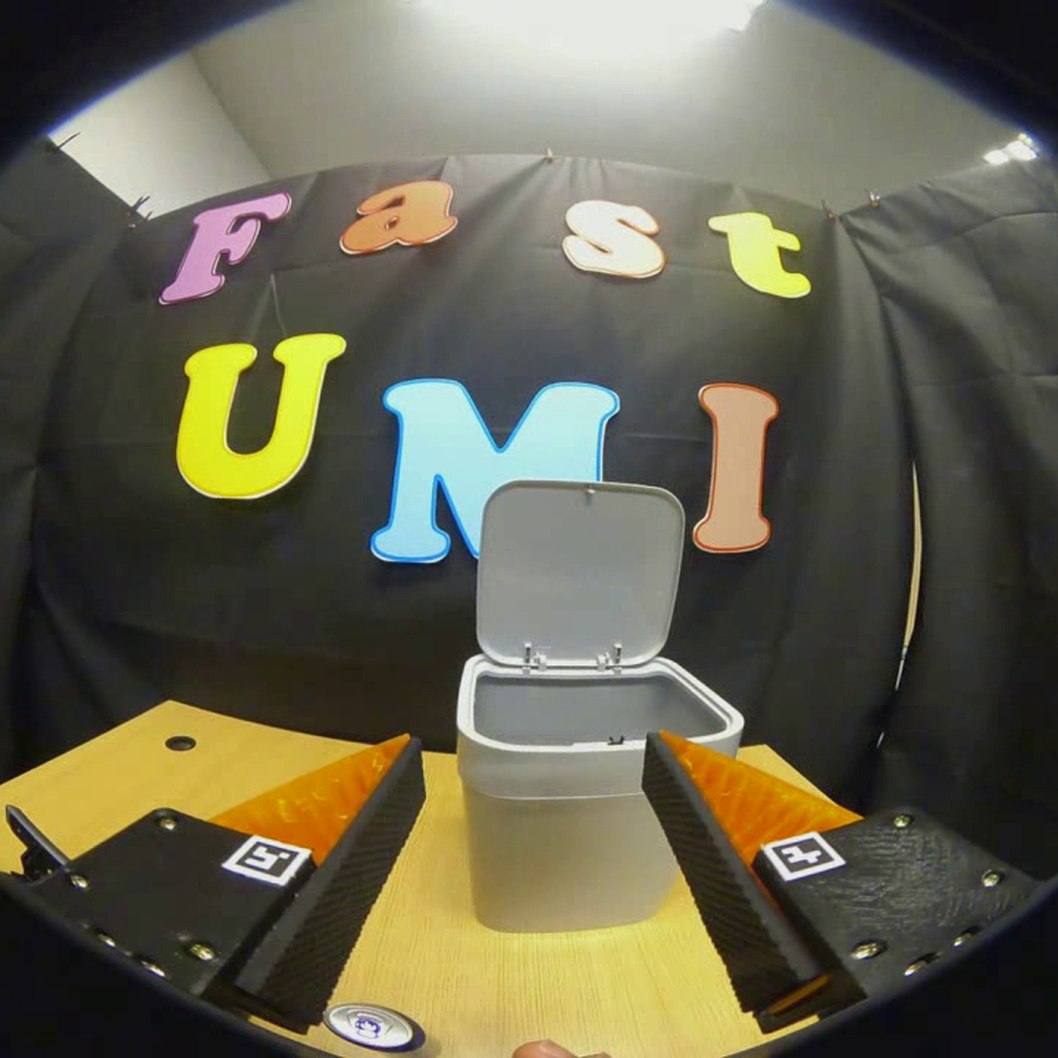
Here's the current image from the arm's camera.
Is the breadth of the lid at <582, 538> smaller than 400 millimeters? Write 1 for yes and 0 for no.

1

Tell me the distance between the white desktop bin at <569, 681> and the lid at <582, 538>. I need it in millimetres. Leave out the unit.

161

